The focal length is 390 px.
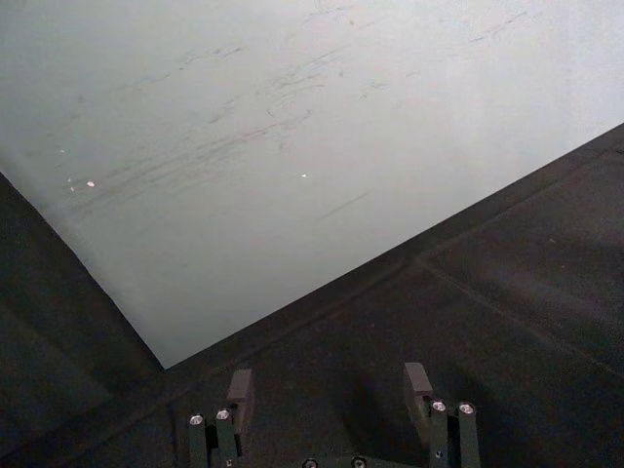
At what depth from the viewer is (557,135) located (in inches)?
35.28

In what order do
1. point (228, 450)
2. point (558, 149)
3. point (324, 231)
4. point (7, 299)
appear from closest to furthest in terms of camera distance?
point (228, 450)
point (7, 299)
point (324, 231)
point (558, 149)

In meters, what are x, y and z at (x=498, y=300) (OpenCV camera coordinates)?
(0.160, 0.063, 0.331)

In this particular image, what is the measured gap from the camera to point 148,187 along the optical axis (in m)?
0.638

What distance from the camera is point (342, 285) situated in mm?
428

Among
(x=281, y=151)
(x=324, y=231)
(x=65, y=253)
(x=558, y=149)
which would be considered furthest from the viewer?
(x=558, y=149)

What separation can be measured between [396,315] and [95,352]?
50.6 cm

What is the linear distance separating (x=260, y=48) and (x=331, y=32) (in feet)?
0.416

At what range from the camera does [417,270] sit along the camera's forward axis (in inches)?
15.77

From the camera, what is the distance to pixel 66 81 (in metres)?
0.558

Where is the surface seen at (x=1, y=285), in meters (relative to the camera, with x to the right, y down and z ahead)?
(-0.432, 0.079, 0.526)

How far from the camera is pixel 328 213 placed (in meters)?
0.757

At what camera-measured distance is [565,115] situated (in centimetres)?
88.6

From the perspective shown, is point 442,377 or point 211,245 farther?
point 211,245

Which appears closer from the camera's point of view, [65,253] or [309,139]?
[65,253]

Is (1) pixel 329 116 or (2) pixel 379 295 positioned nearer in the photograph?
(2) pixel 379 295

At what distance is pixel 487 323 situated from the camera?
0.314 m

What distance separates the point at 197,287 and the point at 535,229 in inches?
22.15

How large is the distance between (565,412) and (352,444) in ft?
0.450

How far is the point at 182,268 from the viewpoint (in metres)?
0.698

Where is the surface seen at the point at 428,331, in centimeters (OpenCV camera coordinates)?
(9.8, 8.8, 32.7)

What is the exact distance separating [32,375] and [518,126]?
1.007 metres

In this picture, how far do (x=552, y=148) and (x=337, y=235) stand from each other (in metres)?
0.570
